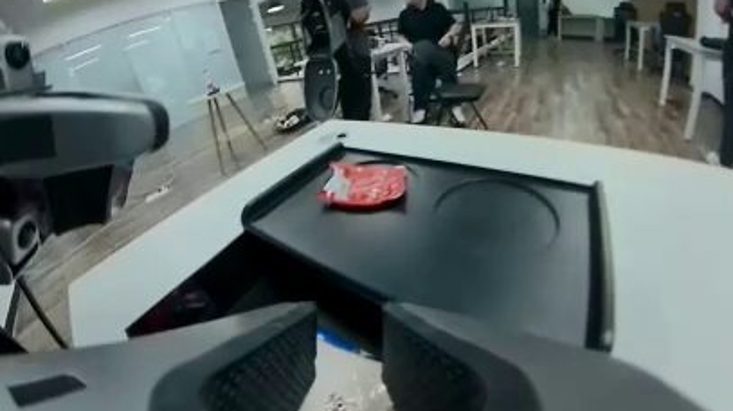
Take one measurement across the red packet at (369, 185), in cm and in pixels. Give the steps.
True span ≈ 6.4 cm
Opposite edges: (325, 184), (404, 187)
Span in pixels = √((404 − 325)² + (187 − 184)²) = 79 px
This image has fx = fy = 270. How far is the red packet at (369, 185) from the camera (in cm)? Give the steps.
Depth = focal length × true span / span in pixels = 270 × 6.4 / 79 = 21.9 cm
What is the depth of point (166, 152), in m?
3.565
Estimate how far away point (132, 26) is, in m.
4.009
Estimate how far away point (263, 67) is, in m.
6.004
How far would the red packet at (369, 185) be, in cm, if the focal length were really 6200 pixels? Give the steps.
Depth = focal length × true span / span in pixels = 6200 × 6.4 / 79 = 502.3 cm
